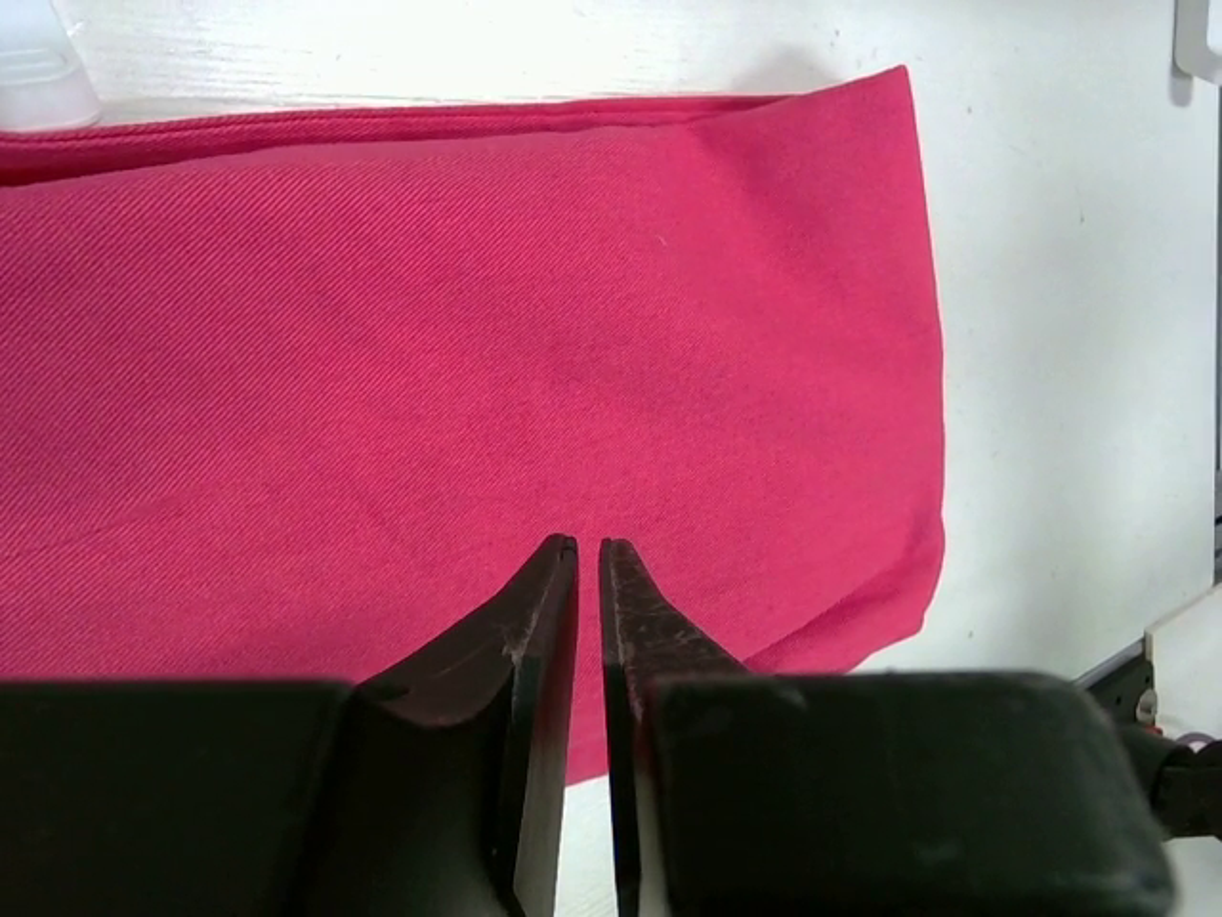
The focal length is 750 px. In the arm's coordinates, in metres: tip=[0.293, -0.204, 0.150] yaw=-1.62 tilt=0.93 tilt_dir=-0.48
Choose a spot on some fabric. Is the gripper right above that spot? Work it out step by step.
Fabric: at (329, 358)
Where the gripper would land: (430, 497)
Offset right in the image ≈ -0.031 m
Offset up in the image ≈ 0.046 m
Image right, in the arm's axes = (cos(yaw), sin(yaw)) = (cos(-1.62), sin(-1.62)) = (-0.049, -0.999)
Image up, in the arm's axes = (-sin(yaw), cos(yaw)) = (0.999, -0.049)
Move = offset right × image right + offset up × image up = -0.031 × (-0.049, -0.999) + 0.046 × (0.999, -0.049) = (0.047, 0.029) m
Target = tip + move = (0.293, -0.204) + (0.047, 0.029) = (0.340, -0.175) m
Distance to move = √(0.047² + 0.029²) = 0.055 m
Lined up (within 0.02 m)? 0.055 ≥ 0.02, so no
